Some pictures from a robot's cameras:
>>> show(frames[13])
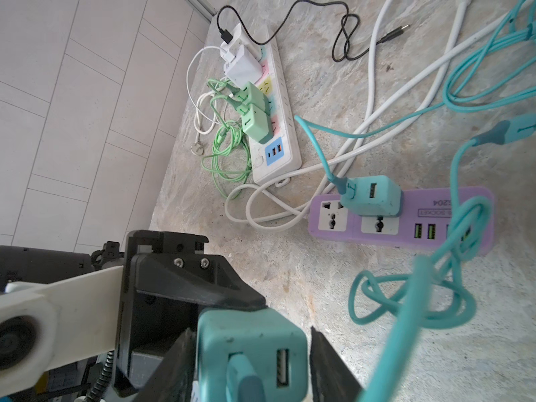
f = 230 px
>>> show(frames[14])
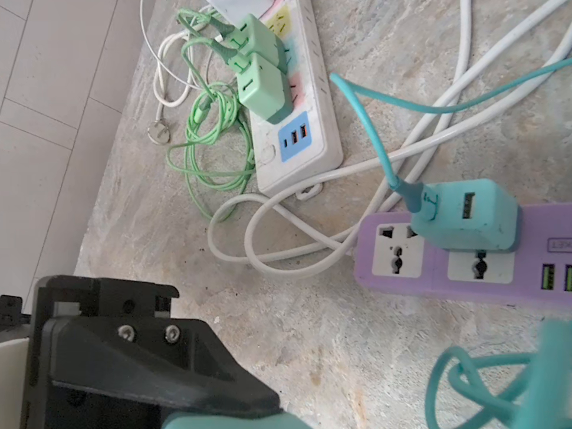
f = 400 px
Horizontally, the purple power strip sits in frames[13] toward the right.
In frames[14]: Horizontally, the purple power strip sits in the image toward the right.
